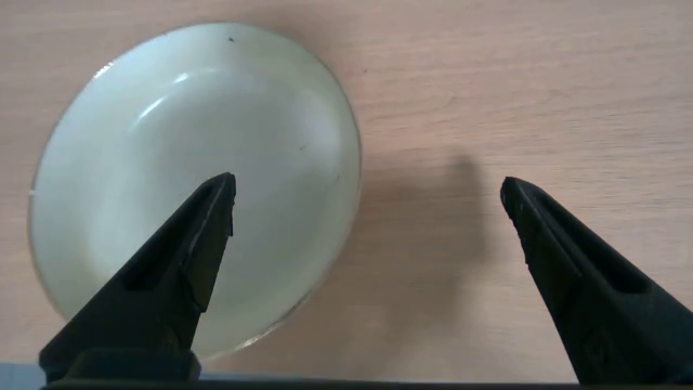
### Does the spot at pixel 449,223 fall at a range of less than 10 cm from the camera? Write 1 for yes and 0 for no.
0

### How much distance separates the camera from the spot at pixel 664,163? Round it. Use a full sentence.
Along the camera's viewing axis, the spot at pixel 664,163 is 14 cm out.

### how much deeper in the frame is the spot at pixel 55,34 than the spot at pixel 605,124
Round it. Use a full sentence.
The spot at pixel 55,34 is farther from the camera than the spot at pixel 605,124 by 6 cm.

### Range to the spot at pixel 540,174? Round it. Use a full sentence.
The scene depth at the spot at pixel 540,174 is 15 cm.

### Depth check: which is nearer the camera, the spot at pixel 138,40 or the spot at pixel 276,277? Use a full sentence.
Looking at the spot at pixel 138,40 and the spot at pixel 276,277, the camera sits closer to the spot at pixel 276,277.

